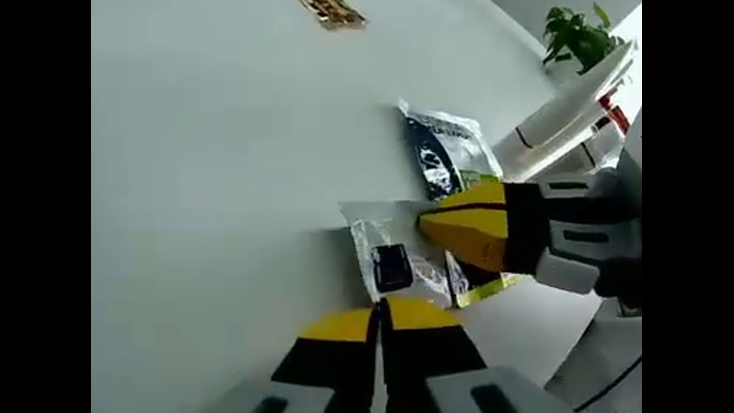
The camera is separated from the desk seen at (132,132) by 111mm.
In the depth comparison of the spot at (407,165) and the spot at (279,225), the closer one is the spot at (279,225).
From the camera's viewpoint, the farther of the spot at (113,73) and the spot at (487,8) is the spot at (487,8).
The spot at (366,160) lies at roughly 188mm from the camera.
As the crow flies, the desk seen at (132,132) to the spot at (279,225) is 87mm.
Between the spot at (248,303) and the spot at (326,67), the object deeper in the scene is the spot at (326,67).
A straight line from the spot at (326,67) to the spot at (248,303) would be 170mm long.
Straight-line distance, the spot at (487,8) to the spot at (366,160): 1012mm.
